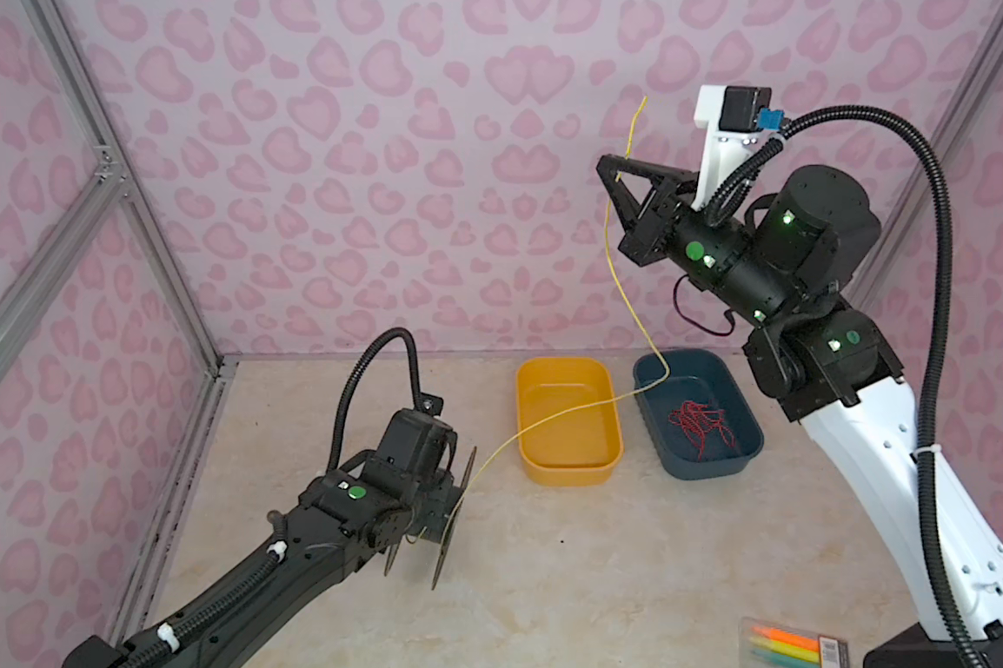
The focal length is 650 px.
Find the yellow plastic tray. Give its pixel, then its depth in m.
(567, 418), 0.782 m
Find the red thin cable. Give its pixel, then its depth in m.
(695, 419), 1.077 m
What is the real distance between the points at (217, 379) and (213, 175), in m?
0.40
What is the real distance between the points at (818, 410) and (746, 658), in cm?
52.2
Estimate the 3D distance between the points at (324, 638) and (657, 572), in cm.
48.2
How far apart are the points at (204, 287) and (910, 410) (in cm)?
107.4
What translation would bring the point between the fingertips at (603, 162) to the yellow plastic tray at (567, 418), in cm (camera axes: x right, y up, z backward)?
-0.8, -23.3, -19.7
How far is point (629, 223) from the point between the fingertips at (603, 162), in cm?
6.6
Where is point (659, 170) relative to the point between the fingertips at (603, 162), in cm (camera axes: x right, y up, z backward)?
3.7, -2.6, 4.9
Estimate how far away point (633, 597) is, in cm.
92.8
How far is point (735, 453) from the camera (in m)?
1.08
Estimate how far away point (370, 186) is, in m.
1.01
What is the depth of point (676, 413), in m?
1.11
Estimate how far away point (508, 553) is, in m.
0.98
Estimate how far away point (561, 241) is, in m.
1.09
